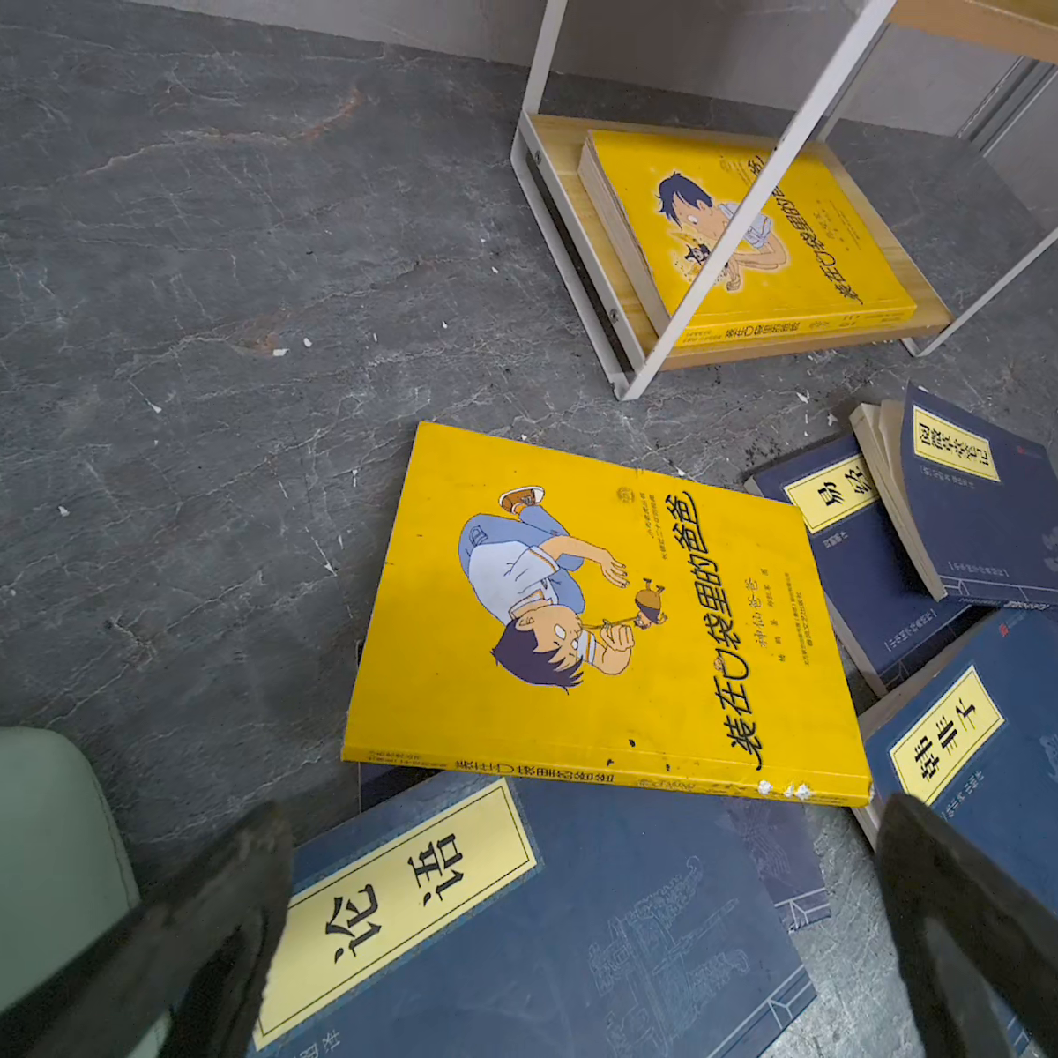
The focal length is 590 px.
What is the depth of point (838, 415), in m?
0.42
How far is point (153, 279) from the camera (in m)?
0.29
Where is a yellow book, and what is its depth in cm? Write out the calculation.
Location: (602, 637)
Opposite edges: (378, 590), (831, 636)
Size in pixels = sqrt((831 - 378)**2 + (636 - 590)**2) = 455 px
Physical size ~ 20.8 cm
Depth = focal length * physical size / size in pixels = 590 * 20.8 / 455 = 27.0 cm
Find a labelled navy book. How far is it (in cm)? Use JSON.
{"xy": [1002, 545], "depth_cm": 36.7}
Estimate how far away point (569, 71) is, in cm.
51.3
